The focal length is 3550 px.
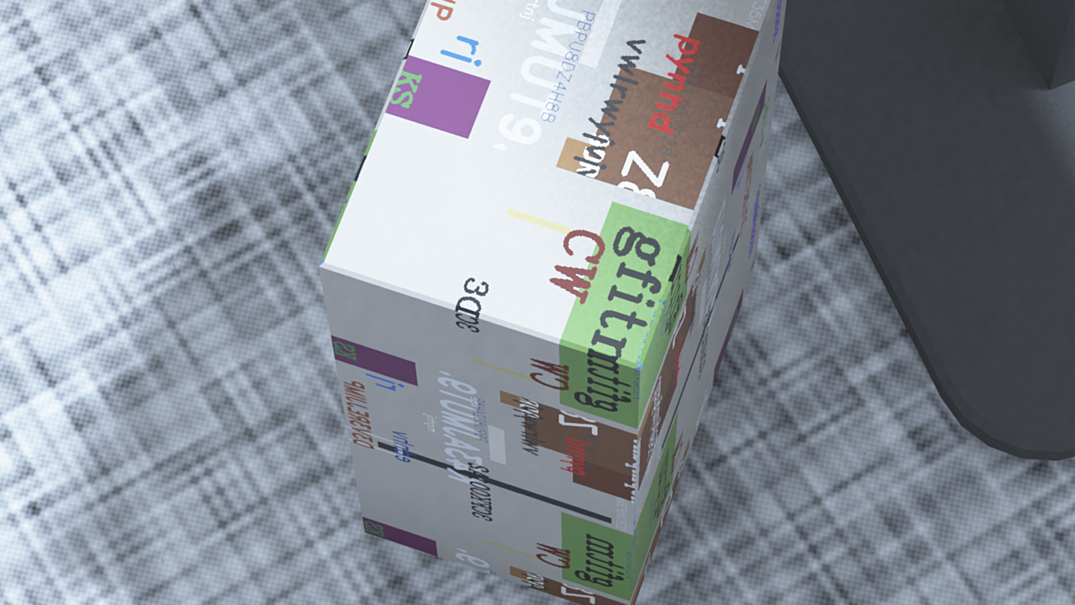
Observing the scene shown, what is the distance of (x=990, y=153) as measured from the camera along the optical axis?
0.82 m

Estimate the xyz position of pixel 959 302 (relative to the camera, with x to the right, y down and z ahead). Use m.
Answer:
(0.096, 0.000, 0.811)

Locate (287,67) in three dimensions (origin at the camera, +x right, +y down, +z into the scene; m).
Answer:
(-0.060, -0.056, 0.847)

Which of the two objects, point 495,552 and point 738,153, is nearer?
point 738,153

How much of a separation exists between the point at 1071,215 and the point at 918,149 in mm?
38

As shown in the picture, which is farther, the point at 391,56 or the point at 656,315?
the point at 391,56

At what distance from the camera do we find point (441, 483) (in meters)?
0.75

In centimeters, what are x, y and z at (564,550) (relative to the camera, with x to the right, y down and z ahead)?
(0.6, 5.3, 76.2)

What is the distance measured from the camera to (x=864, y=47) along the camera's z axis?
836mm

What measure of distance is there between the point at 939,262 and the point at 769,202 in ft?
0.14

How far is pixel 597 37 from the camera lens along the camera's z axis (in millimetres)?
675

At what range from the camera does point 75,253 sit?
2.719ft

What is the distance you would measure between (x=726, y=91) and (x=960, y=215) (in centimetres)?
16.2

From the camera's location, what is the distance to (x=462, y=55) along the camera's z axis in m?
0.67

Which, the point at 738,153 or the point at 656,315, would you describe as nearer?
the point at 656,315

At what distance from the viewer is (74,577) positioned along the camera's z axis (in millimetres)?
799

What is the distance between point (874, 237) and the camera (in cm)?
81.8

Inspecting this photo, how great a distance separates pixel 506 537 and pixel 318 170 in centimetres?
11.5

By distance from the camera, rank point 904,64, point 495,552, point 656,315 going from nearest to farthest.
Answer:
point 656,315 → point 495,552 → point 904,64

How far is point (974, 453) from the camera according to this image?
2.650ft

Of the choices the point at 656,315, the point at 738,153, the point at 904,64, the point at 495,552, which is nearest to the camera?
the point at 656,315

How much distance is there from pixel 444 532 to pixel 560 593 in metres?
0.03

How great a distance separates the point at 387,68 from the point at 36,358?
0.11m
